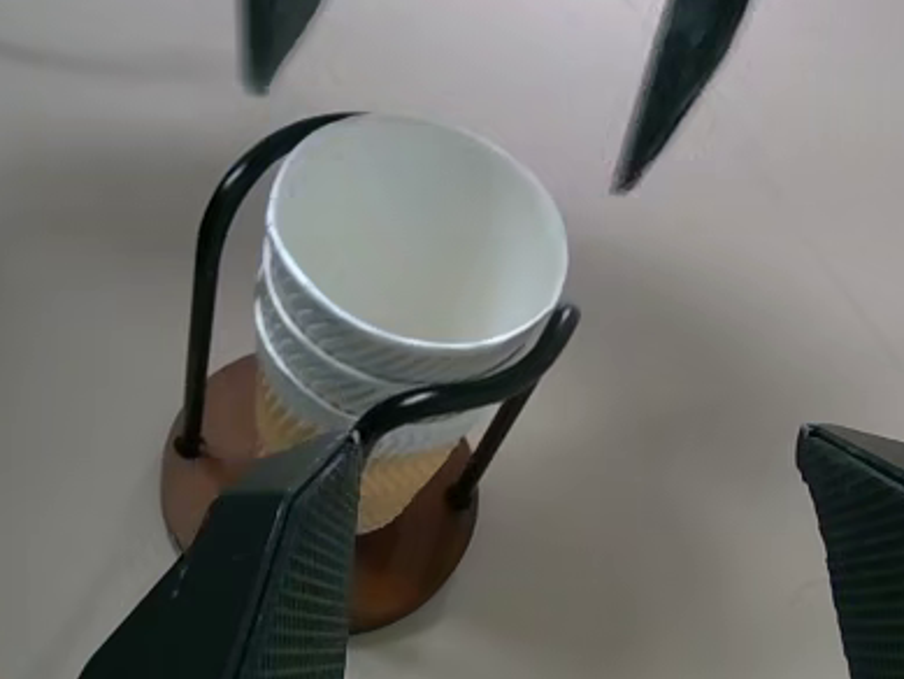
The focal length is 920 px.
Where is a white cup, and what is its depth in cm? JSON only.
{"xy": [417, 259], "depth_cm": 23.1}
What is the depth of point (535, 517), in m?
0.336
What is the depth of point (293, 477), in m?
0.084
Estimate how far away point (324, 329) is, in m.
0.200
